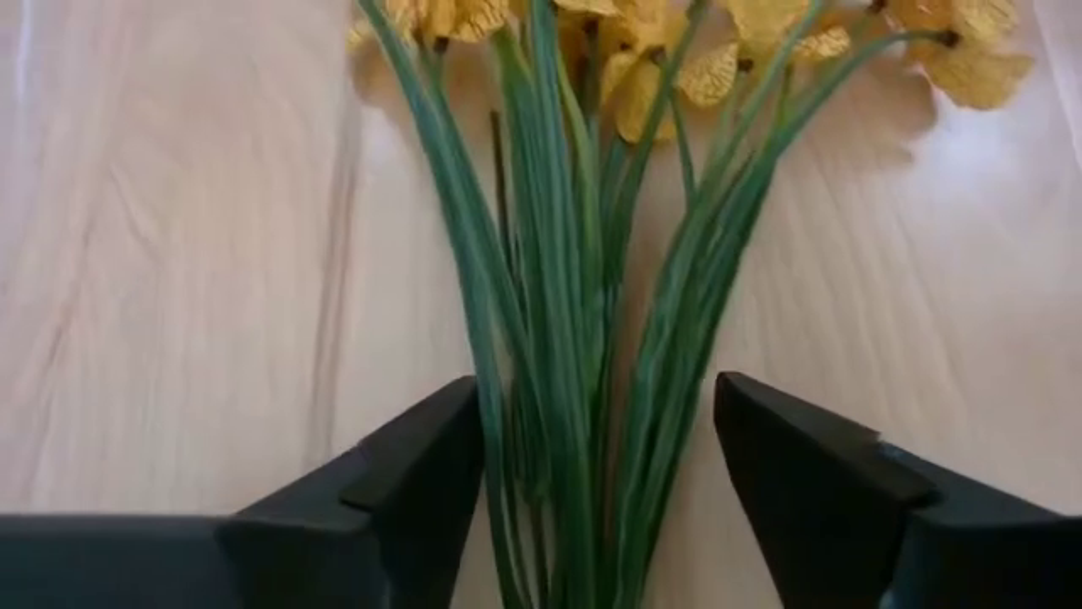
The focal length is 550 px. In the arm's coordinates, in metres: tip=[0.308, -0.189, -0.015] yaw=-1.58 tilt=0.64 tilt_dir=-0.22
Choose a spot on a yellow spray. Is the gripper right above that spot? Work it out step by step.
Yellow spray: pixel (575, 254)
Spot straight below the gripper: (596, 406)
Gap right in the picture ≈ -0.005 m
Gap up in the picture ≈ 0.029 m
Picture right, in the arm's axes = (cos(yaw), sin(yaw)) = (cos(-1.58), sin(-1.58)) = (-0.009, -1.000)
Picture up, in the arm's axes = (-sin(yaw), cos(yaw)) = (1.000, -0.009)
Move = gap right * picture right + gap up * picture up = -0.005 * (-0.009, -1.000) + 0.029 * (1.000, -0.009) = (0.029, 0.005) m
Target = tip + move = (0.308, -0.189) + (0.029, 0.005) = (0.337, -0.184) m
Length of the move = sqrt(0.029^2 + 0.005^2) = 0.029 m
Lined up (within 0.02 m)? 0.029 >= 0.02, so no
